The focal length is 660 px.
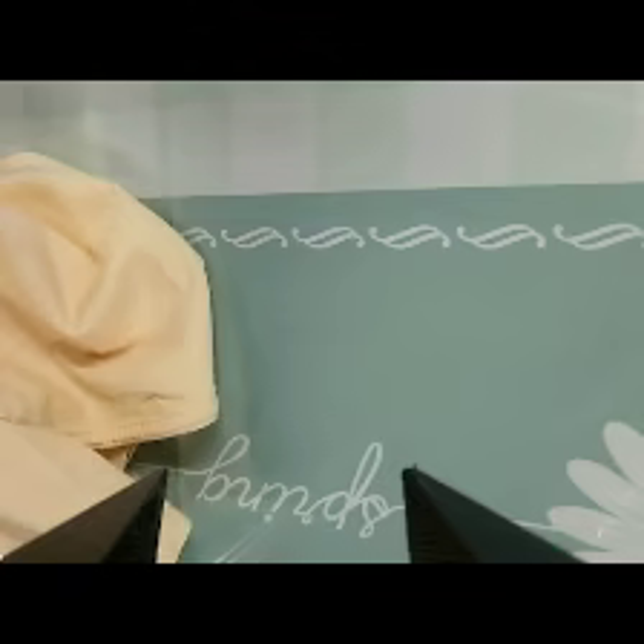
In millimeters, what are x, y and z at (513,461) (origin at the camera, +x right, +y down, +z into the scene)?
(95, 42, 268)

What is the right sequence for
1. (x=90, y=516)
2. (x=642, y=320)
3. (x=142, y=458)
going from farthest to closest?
(x=142, y=458) → (x=642, y=320) → (x=90, y=516)

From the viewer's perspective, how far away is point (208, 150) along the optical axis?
0.988 feet

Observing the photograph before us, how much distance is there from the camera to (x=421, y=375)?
0.913 ft

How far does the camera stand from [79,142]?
1.077ft

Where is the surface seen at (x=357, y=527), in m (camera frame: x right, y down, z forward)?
(0.035, 0.077, 0.297)

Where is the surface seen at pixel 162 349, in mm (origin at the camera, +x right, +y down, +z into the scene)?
(-55, -4, 308)

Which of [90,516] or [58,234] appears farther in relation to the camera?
[58,234]

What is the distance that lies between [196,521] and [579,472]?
0.180 metres

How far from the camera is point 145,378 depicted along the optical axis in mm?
309

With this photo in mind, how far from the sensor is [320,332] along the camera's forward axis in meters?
0.294

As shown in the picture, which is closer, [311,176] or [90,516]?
[90,516]

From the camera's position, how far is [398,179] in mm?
270

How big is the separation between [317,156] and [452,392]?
0.115m

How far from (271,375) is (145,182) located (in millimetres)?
111

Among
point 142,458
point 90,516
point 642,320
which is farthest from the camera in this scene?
point 142,458

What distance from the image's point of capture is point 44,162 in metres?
0.331

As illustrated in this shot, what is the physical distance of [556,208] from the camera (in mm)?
248

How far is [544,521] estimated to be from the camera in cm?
26.6

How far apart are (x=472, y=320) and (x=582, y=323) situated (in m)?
0.040

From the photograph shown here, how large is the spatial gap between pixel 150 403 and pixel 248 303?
0.066 meters

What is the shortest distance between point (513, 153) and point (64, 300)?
20.5 centimetres

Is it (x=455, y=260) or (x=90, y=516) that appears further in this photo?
(x=455, y=260)
